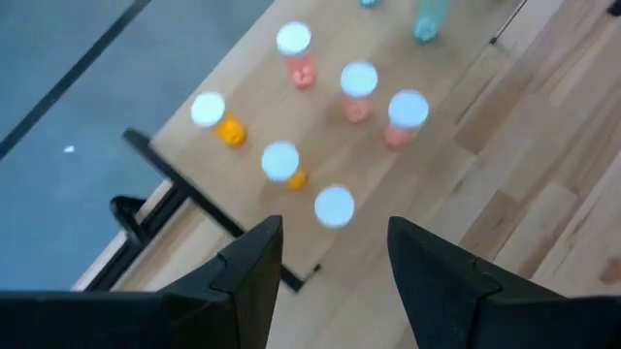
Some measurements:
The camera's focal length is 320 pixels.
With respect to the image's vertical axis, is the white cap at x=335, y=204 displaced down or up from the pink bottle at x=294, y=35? down
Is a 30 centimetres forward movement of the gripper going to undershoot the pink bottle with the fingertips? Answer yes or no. no
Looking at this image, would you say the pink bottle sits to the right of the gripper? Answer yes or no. no
